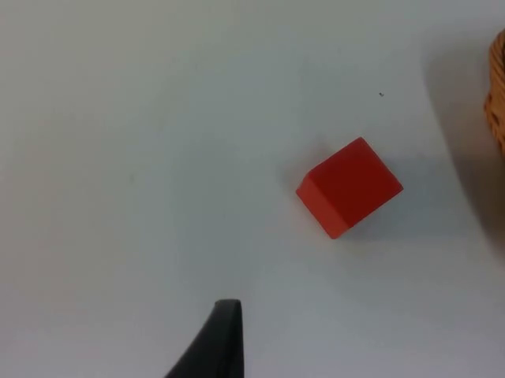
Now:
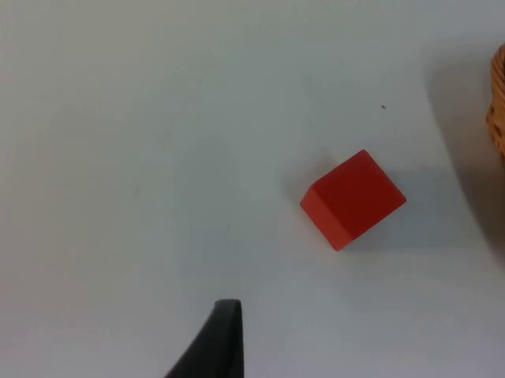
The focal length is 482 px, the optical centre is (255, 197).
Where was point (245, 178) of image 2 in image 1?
[240, 166]
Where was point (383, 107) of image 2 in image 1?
[381, 95]
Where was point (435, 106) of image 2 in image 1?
[433, 94]
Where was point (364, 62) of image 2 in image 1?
[361, 49]
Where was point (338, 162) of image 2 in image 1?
[334, 150]
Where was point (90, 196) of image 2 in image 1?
[83, 184]
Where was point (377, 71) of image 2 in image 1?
[374, 58]
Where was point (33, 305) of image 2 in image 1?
[26, 295]
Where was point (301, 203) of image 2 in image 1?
[297, 191]
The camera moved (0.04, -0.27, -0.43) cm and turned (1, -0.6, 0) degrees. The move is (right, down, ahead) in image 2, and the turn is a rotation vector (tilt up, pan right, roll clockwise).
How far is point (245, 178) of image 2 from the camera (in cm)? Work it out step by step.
Match in image 1: (240, 166)
Lens distortion: small
Without the rotation = (240, 166) rotated by (-1, 0.6, 0) degrees = (245, 174)
Disparity in y = 174 - 178 = -4 px, too small to triangulate
Depth ~ 38.2 cm
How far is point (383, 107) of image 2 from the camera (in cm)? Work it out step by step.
Match in image 1: (381, 95)
Lens distortion: small
Without the rotation = (381, 95) rotated by (-1, 0.6, 0) degrees = (386, 103)
Disparity in y = 103 - 107 = -4 px, too small to triangulate
Depth ~ 41.1 cm
